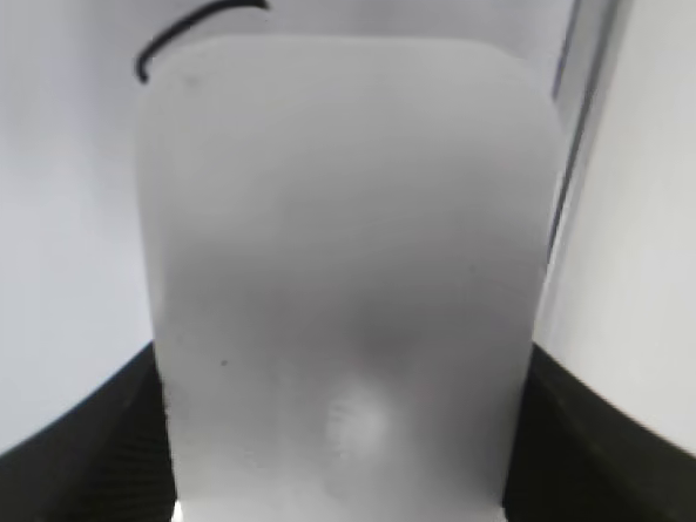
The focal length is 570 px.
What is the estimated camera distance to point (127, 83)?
0.162 metres

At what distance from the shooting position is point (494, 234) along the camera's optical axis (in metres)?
0.089

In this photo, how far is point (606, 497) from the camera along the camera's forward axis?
0.222 feet

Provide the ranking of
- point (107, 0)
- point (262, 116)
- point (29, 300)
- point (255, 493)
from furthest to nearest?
point (29, 300) > point (107, 0) > point (255, 493) > point (262, 116)

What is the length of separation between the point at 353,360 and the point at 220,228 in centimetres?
3.1

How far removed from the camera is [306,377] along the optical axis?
96mm

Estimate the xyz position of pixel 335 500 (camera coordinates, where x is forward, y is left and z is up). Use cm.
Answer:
(10.5, 0.2, -4.3)

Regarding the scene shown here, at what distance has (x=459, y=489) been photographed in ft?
0.346

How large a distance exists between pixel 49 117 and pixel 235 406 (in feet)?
0.365

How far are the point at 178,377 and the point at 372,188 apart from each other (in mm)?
46

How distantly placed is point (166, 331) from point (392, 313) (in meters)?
0.037

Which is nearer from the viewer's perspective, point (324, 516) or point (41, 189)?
point (324, 516)

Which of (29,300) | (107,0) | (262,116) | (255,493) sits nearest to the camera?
(262,116)

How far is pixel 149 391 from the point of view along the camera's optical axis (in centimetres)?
9.3

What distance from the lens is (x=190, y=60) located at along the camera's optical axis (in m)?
0.081

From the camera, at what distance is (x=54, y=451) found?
0.250ft

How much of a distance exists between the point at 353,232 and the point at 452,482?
0.050m

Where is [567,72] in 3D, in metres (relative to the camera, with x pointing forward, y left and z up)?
(0.185, -0.070, 0.061)

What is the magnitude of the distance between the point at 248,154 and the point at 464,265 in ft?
0.122

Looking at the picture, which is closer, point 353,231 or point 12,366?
point 353,231

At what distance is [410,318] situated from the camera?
9.3 centimetres

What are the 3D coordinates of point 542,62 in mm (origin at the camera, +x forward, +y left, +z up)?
(181, -61, 63)
